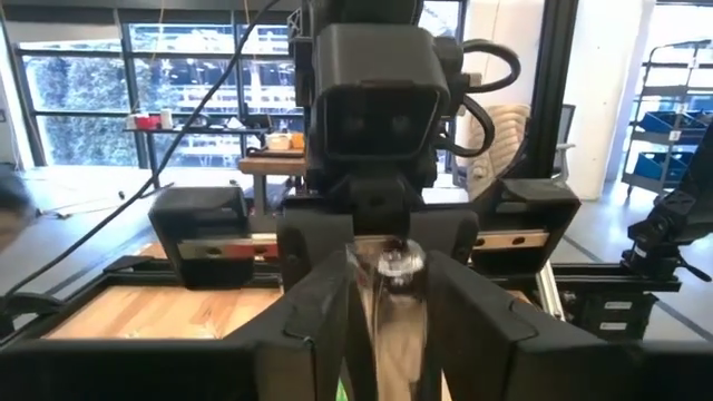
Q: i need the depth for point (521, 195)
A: Its depth is about 15.5 centimeters.
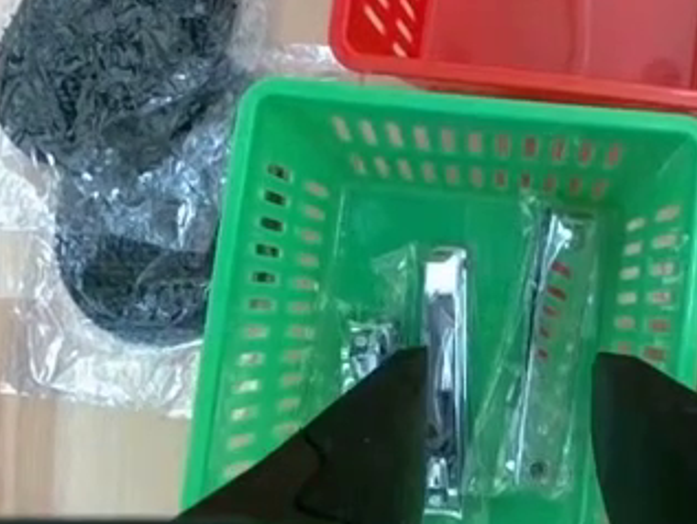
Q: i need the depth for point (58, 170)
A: Its depth is about 23.6 centimeters.
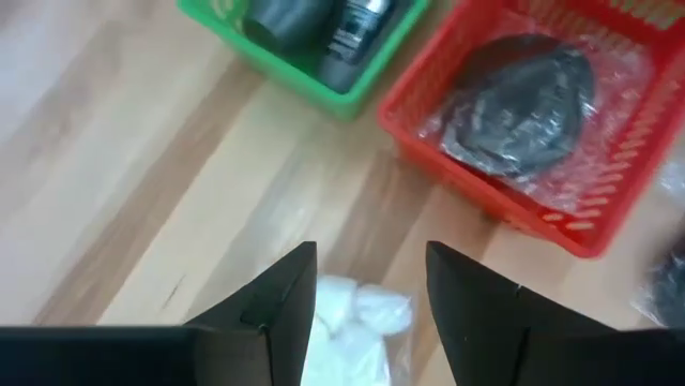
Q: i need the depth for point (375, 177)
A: Its depth is about 21.3 centimeters.
